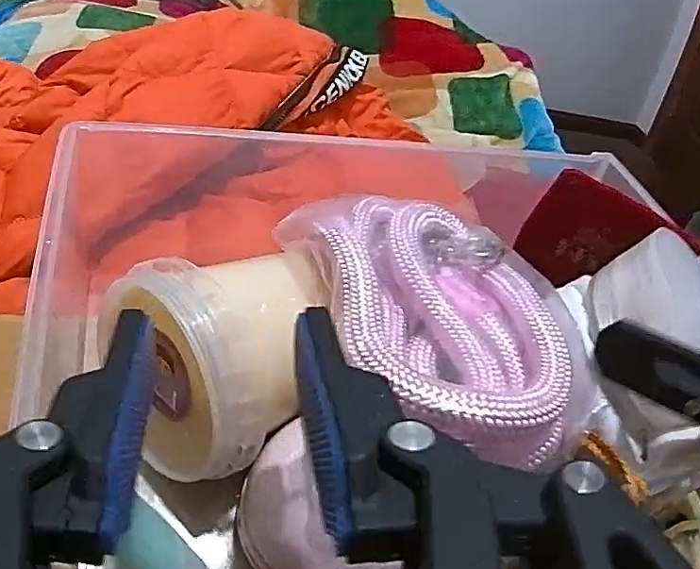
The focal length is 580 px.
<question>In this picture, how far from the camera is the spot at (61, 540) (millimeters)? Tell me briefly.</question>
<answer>The spot at (61, 540) appears at a camera distance of 66mm.</answer>
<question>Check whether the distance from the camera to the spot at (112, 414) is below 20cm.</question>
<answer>yes</answer>
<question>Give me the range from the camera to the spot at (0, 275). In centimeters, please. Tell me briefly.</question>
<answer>The spot at (0, 275) is at a depth of 23.1cm.</answer>
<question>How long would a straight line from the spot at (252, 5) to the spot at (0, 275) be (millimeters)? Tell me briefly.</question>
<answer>The spot at (252, 5) and the spot at (0, 275) are 782mm apart.</answer>
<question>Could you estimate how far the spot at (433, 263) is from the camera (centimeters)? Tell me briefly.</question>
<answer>The spot at (433, 263) sits 18.3cm from the camera.</answer>
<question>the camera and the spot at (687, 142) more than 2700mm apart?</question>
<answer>no</answer>
